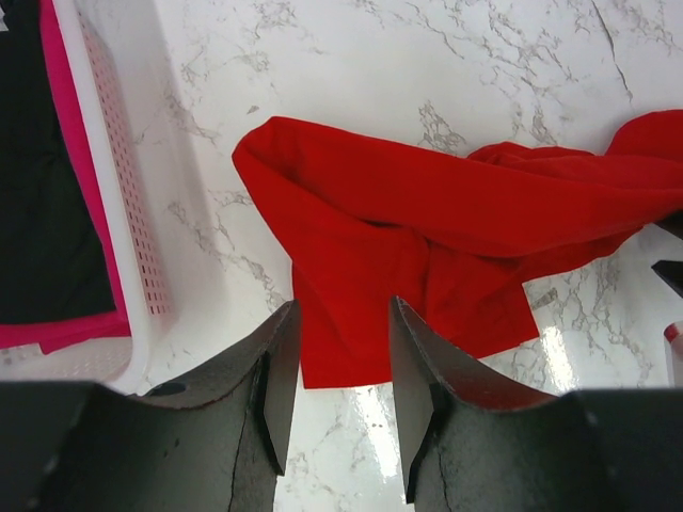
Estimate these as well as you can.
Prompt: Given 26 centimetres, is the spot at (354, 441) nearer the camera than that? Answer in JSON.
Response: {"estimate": false}

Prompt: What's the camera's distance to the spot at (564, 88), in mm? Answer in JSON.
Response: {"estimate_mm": 337}

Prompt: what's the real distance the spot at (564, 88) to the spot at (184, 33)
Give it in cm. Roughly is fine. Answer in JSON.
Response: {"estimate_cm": 34}

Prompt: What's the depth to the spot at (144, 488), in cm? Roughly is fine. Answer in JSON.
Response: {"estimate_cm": 4}

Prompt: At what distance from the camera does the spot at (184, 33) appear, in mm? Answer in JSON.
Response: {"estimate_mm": 382}

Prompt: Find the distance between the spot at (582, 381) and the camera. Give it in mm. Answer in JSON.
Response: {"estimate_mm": 328}

